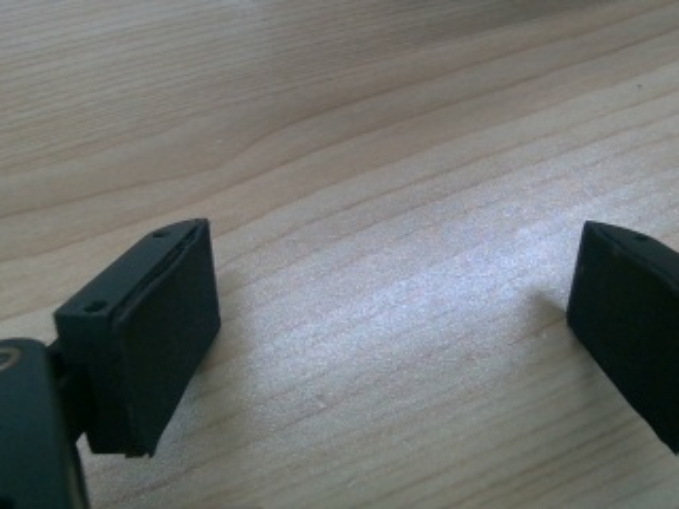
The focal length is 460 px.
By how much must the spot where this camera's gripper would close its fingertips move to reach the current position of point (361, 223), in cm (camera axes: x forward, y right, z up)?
(0.2, -1.1, 1.0)

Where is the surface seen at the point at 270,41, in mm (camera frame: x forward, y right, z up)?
(139, -21, 64)

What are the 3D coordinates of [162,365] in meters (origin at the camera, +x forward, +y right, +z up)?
(0.074, -0.028, -0.018)

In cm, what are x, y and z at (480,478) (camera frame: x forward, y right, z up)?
(8.8, 2.8, -4.4)

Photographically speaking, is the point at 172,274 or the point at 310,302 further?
the point at 310,302

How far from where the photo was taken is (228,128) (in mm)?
126

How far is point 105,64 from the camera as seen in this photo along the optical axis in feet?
0.45

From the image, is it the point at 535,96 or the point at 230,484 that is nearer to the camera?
the point at 230,484

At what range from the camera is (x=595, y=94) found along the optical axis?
128 millimetres

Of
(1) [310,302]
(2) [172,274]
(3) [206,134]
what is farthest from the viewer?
(3) [206,134]

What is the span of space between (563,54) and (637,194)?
1.99 inches

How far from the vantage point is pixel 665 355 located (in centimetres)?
6.8

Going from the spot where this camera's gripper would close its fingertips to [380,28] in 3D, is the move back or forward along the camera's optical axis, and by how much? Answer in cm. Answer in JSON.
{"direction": "forward", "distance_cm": 3.0}

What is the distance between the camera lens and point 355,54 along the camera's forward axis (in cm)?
13.6

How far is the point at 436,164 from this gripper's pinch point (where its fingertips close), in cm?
2.8

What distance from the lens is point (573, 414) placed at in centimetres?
9.2

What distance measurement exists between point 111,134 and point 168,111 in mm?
16

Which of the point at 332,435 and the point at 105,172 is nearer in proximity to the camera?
the point at 332,435

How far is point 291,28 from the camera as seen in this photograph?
141 millimetres

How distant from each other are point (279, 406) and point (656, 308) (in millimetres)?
71

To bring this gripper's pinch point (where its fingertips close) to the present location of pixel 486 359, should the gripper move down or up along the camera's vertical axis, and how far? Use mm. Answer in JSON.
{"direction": "down", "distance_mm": 21}

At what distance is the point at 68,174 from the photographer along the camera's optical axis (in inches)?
4.77

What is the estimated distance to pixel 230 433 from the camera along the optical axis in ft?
0.31

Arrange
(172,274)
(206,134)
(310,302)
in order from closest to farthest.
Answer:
1. (172,274)
2. (310,302)
3. (206,134)

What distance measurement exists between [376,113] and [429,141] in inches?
0.66

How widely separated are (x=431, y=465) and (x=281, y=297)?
4.7 cm
